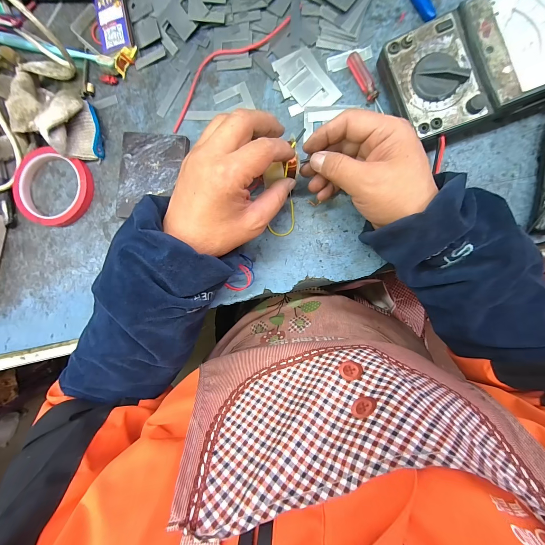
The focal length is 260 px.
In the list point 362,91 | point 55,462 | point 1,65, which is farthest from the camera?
point 1,65

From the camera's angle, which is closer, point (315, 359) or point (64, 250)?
point (315, 359)

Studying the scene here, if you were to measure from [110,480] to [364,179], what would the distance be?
28.9cm

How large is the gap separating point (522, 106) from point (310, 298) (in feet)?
1.019

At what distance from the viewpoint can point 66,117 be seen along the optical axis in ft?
0.978

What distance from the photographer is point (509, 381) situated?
0.879 ft

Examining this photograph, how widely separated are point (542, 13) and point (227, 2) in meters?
0.330

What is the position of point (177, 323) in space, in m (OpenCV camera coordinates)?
(-0.092, 0.049, 0.250)

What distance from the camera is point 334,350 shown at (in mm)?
214

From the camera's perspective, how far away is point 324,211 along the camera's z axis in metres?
0.311

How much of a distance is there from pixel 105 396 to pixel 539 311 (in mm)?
433

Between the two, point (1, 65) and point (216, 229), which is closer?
point (216, 229)

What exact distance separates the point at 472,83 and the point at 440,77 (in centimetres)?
3.5

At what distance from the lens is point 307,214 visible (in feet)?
1.026

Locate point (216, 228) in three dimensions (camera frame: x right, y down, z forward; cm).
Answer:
(-4.8, -3.8, 22.2)

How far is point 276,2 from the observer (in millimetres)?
310

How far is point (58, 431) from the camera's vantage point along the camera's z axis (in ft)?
0.764

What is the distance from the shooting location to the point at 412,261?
0.225 metres

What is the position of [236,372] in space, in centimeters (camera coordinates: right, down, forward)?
(-3.4, 9.3, 23.9)

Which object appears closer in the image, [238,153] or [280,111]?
[238,153]

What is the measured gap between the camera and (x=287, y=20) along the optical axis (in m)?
0.306

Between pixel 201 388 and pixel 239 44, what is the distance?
0.394m

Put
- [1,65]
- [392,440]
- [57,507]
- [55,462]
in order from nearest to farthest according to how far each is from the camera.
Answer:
[392,440], [57,507], [55,462], [1,65]
